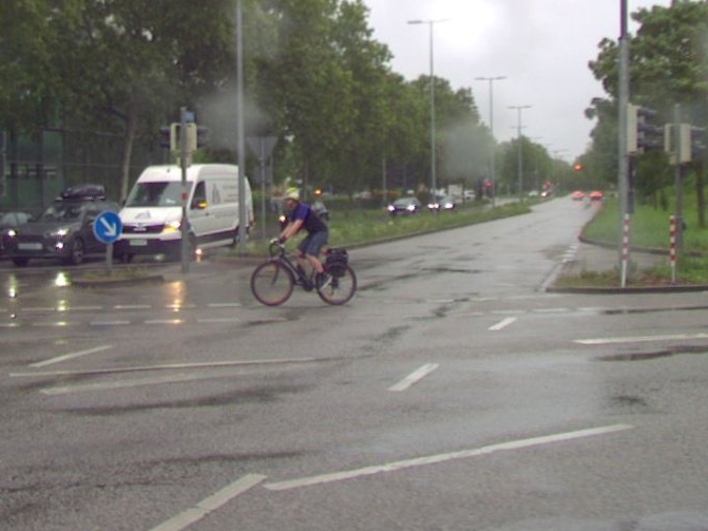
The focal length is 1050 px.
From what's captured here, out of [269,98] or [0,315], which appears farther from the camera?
[269,98]

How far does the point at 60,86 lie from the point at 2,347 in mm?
34129

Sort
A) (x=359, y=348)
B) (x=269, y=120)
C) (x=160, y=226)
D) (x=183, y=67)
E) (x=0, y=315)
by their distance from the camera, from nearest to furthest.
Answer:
(x=359, y=348) < (x=0, y=315) < (x=160, y=226) < (x=183, y=67) < (x=269, y=120)

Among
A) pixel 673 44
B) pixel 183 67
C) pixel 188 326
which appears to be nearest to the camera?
pixel 188 326

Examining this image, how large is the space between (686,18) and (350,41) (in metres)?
36.9

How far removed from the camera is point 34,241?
84.4 ft

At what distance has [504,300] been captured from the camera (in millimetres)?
17225

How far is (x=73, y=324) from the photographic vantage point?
1343 cm

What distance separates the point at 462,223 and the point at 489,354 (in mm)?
50865

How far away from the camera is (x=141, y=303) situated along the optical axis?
53.6 feet

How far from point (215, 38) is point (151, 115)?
6466 millimetres

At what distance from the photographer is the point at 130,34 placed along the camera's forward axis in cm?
4251

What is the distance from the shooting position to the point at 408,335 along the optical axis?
12735mm

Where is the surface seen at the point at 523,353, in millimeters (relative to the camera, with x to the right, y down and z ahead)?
(1674, 839, 11146)

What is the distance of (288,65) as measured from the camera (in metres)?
58.1

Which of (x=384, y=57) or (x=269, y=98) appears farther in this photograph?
(x=384, y=57)

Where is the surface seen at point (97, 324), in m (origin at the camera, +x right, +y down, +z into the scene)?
(-3.33, 0.76, 13.44)

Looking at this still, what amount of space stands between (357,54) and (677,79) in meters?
36.2

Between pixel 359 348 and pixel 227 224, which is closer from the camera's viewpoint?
pixel 359 348

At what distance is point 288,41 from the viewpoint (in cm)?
5767

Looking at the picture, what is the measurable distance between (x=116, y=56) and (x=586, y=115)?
18.6 m

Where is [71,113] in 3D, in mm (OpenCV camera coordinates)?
(-14118, -7309, 50839)

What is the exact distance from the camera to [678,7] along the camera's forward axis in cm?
3877
